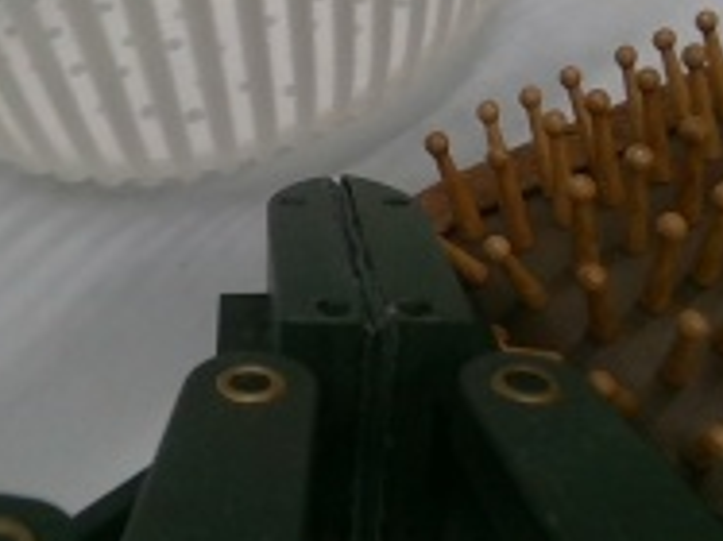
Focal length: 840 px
Q1. Which one is closer to the lens, pixel (x=396, y=415) or pixel (x=249, y=241), in this image? Answer in JSON.
A1. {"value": "pixel (x=396, y=415)"}

Q2. How far does pixel (x=442, y=36) lie from the point of view of this shot, in mm? A rough figure will do. Answer in JSON.
A2. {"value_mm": 142}

Q3. Does the camera see pixel (x=535, y=175) from a shorter distance than pixel (x=438, y=63)? Answer in JSON.
A3. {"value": true}

Q4. Which is closest to the camera between pixel (x=516, y=446) and pixel (x=639, y=117)? Answer in JSON.
A4. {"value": "pixel (x=516, y=446)"}

Q5. Estimate the distance that separates pixel (x=535, y=175) and pixel (x=516, y=446). (in mm) A rough figure will do. Answer in JSON.
A5. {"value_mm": 48}

